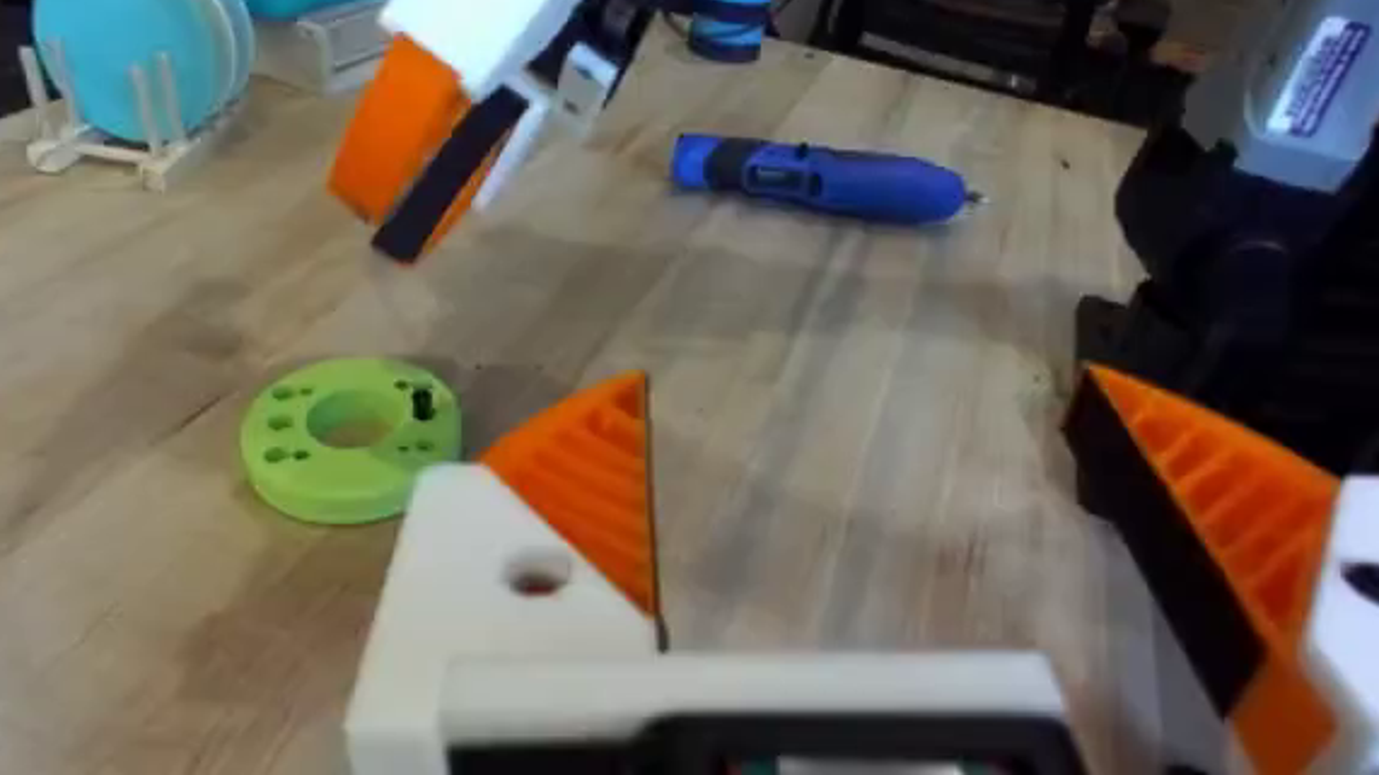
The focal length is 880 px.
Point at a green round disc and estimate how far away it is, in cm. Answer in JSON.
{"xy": [351, 423], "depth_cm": 39.2}
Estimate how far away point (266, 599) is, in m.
0.320
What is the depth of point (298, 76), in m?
0.681
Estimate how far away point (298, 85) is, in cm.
68.6
